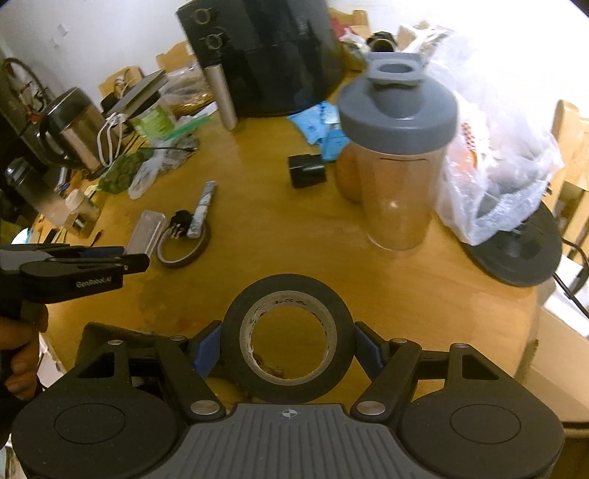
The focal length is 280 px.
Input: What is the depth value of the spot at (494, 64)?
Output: ~0.237m
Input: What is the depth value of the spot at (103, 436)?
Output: ~0.036m
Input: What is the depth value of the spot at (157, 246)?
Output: ~0.384m
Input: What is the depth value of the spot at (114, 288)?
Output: ~0.184m
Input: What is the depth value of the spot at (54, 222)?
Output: ~0.555m
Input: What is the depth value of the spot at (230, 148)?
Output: ~0.497m
